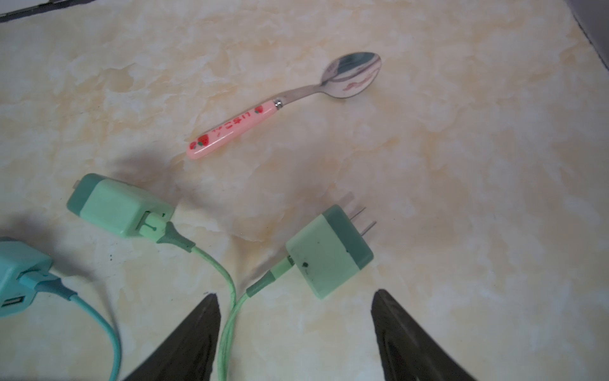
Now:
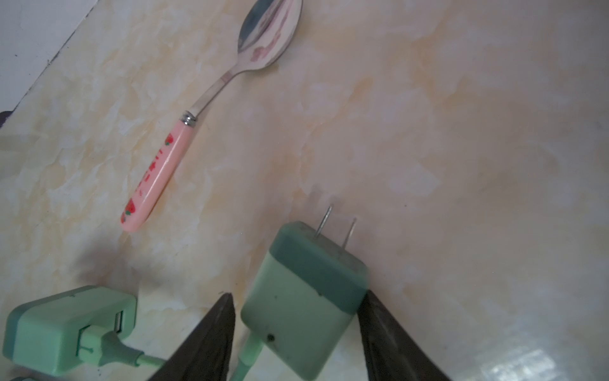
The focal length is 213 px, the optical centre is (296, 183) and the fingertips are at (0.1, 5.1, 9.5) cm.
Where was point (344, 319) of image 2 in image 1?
[355, 270]
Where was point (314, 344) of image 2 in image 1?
[333, 277]
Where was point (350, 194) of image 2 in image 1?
[365, 200]
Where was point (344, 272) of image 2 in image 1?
[365, 246]
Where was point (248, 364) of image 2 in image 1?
[275, 277]
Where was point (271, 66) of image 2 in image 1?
[343, 99]
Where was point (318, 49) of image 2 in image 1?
[374, 105]
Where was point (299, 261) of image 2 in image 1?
[339, 226]
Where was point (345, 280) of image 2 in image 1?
[364, 250]
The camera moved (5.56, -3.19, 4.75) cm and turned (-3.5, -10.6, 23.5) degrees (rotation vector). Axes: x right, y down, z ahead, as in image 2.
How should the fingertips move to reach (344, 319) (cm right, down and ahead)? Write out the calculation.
Same point in image 1: (355, 270)
Lens distortion: small
With the camera's turn undone = (355, 270) rotated by (3.5, 10.6, -23.5) degrees = (428, 222)
Shift in y = 222 - 319 = -97 px
Pixels from centre = 222 - 183 = 39 px
Depth = (focal length * move down - pixels from centre * move ahead) / shift = (213 * (-3.19) - 39 * 4.75) / (-97) = (-679.47 - 185.25) / (-97) = -864.72 / (-97) = 8.9 cm
Right of the camera: about 2.0 cm
Down from the camera: about 5.3 cm
From the fingertips = (right, down, depth) - fingertips = (2.0, 5.3, 8.9) - (0.1, 5.1, 9.5) = (1.9, 0.2, -0.6) cm
Between the fingers? yes
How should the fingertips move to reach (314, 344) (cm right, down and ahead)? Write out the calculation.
Same point in image 1: (333, 277)
Lens distortion: small
With the camera's turn undone = (333, 277) rotated by (3.5, 10.6, -23.5) degrees = (407, 236)
Shift in y = 236 - 344 = -108 px
Pixels from centre = 236 - 183 = 53 px
Depth = (focal length * move down - pixels from centre * move ahead) / shift = (213 * (-3.19) - 53 * 4.75) / (-108) = (-679.47 - 251.75) / (-108) = -931.22 / (-108) = 8.6 cm
Right of the camera: about 0.7 cm
Down from the camera: about 6.1 cm
From the fingertips = (right, down, depth) - fingertips = (0.7, 6.1, 8.6) - (0.1, 5.1, 9.5) = (0.6, 1.0, -0.9) cm
Between the fingers? yes
